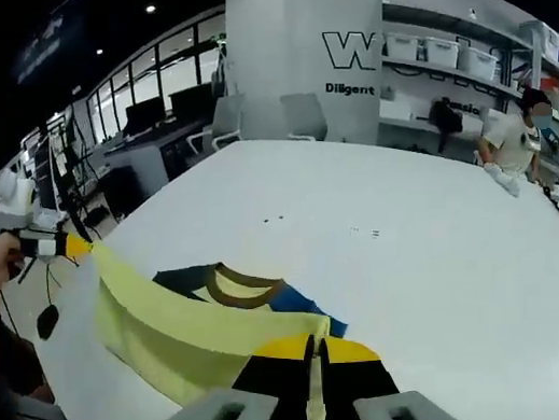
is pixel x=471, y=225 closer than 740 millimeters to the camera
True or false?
True
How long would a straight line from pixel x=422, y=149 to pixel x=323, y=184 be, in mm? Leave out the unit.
1918
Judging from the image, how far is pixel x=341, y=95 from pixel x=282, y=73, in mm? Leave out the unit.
687
